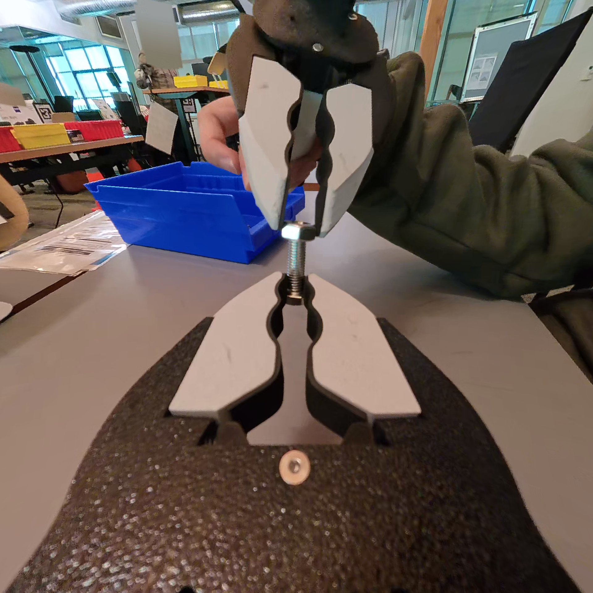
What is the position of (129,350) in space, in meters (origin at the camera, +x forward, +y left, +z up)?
(0.245, 0.165, -0.053)

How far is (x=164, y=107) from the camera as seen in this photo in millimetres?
2844

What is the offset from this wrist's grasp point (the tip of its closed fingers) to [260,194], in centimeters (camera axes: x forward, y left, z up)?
(-2.5, 1.7, 3.8)

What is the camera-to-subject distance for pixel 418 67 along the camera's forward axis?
0.624ft

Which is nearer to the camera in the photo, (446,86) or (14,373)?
(14,373)

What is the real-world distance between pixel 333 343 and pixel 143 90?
3967mm

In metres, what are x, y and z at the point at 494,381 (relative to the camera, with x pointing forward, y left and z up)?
(0.200, -0.159, -0.069)

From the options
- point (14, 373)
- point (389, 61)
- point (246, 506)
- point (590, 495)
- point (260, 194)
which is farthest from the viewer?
point (14, 373)

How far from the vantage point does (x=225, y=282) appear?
1.104 feet

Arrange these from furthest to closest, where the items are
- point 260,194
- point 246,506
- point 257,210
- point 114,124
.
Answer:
point 114,124 > point 257,210 > point 260,194 > point 246,506

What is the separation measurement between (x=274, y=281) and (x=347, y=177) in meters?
0.063

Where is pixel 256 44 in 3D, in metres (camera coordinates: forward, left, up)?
(0.133, 0.021, 0.135)

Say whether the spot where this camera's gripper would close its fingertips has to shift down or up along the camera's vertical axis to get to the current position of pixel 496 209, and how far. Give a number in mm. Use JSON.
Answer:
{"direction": "up", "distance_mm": 75}

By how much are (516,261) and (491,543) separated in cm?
29.1

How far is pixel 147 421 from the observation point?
6.1 cm

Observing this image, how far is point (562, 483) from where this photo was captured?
0.146 m

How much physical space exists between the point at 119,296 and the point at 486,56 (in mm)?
2047

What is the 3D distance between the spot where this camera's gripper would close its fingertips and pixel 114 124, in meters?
2.386

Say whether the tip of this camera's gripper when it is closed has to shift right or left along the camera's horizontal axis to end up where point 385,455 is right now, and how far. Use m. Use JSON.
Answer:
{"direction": "right", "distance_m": 0.019}

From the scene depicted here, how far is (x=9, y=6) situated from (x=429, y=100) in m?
7.768

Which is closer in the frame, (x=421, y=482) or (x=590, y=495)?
(x=421, y=482)

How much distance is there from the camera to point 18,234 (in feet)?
0.881

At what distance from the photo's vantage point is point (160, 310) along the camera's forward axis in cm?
29.5

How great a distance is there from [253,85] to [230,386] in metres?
0.142

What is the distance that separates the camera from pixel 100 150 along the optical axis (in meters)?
1.765

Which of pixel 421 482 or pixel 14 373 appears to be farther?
pixel 14 373

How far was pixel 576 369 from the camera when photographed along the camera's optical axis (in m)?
0.205
